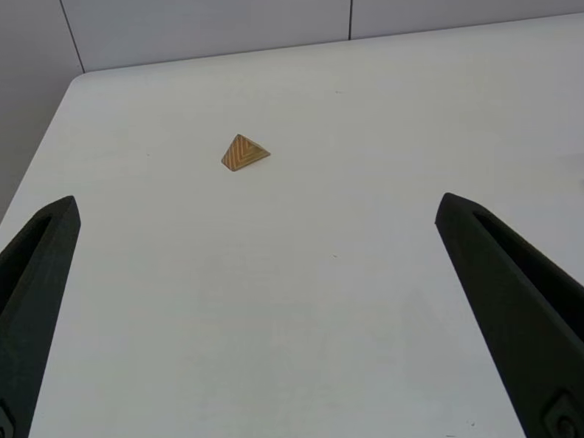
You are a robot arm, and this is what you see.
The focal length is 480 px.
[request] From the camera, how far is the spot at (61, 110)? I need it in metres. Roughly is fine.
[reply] 0.60
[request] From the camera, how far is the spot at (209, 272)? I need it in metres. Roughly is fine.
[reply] 0.38
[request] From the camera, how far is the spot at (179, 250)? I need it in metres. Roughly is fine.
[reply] 0.40
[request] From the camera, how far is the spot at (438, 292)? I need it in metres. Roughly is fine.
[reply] 0.37
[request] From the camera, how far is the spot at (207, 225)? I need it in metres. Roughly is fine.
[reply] 0.43
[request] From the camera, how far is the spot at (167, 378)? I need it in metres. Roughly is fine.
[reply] 0.31
